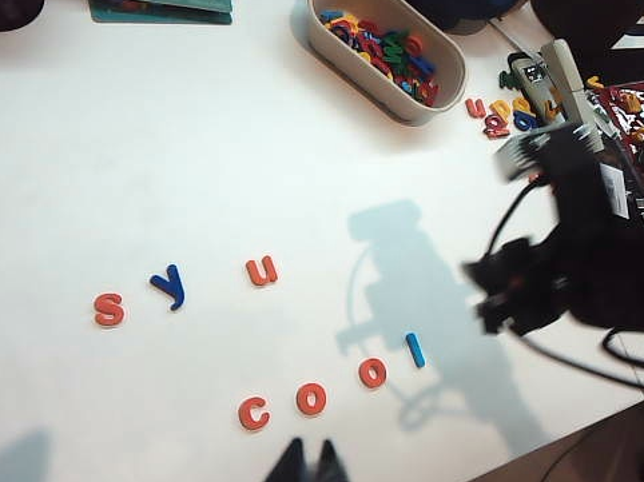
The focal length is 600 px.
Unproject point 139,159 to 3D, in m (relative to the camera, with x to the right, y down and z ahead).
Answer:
(-0.154, -0.069, 0.527)

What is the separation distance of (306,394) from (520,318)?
20.9 centimetres

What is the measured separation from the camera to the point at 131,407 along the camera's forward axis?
457 millimetres

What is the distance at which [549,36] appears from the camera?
0.818 m

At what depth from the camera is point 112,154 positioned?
52.0 centimetres

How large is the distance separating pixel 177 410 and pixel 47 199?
0.190m

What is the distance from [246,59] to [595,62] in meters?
0.514

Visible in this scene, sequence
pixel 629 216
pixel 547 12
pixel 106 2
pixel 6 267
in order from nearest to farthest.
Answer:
pixel 6 267 < pixel 106 2 < pixel 629 216 < pixel 547 12

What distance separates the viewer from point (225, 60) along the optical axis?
1.956 feet

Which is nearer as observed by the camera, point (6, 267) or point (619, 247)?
point (619, 247)

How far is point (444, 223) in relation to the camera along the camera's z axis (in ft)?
2.063

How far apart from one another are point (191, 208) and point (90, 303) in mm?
112

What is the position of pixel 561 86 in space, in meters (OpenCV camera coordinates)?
(0.292, -0.189, 0.716)

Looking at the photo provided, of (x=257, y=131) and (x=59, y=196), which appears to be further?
(x=257, y=131)

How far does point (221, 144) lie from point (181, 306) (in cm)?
15.6

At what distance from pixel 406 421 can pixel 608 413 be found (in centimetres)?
24.0

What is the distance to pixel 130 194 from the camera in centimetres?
51.4

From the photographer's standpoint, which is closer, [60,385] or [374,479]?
[60,385]

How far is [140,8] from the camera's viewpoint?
1.900 feet

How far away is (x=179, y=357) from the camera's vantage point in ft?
1.580

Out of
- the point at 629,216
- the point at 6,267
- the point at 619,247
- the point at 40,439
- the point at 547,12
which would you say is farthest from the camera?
the point at 547,12

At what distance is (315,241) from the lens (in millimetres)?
563

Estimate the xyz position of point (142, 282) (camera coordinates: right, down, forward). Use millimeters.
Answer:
(-140, 32, 491)
